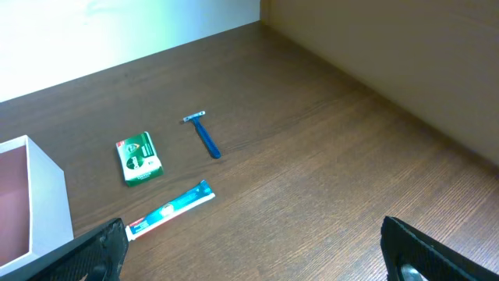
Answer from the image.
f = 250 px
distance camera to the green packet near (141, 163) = 40 centimetres
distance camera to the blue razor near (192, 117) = 50 centimetres
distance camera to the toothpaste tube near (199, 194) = 38 centimetres
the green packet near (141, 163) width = 6 centimetres
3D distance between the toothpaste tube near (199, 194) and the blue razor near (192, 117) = 18 centimetres
